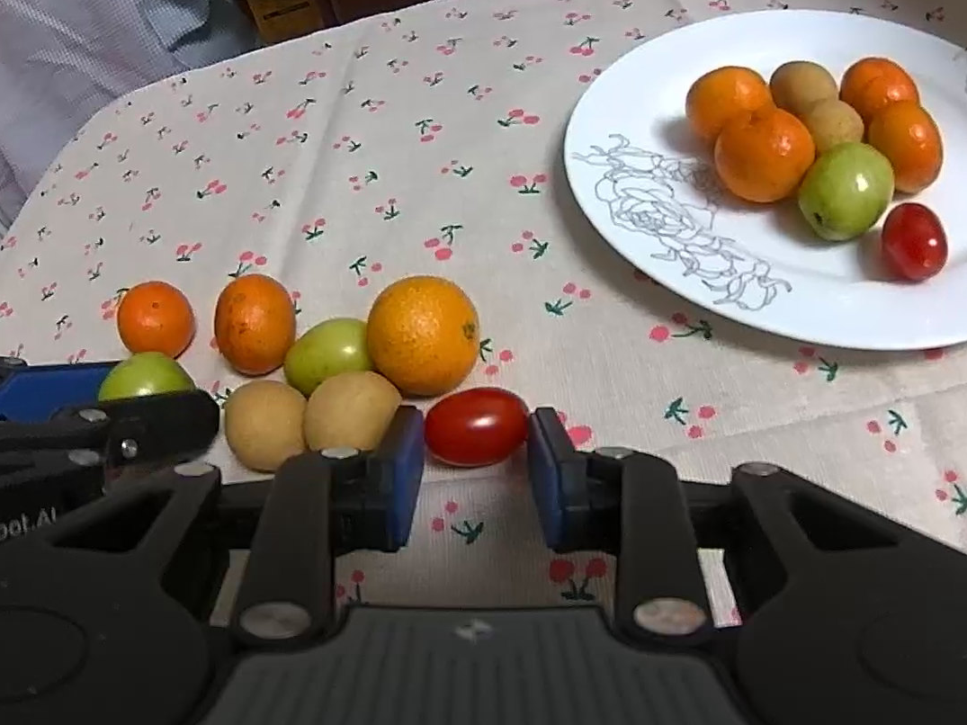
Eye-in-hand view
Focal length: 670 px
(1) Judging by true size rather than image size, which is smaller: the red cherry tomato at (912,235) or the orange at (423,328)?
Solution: the red cherry tomato
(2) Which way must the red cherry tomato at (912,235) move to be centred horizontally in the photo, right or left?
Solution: left
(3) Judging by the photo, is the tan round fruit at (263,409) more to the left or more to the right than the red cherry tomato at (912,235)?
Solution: left
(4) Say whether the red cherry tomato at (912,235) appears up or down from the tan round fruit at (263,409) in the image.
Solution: up
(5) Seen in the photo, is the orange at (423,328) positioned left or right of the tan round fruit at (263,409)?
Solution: right
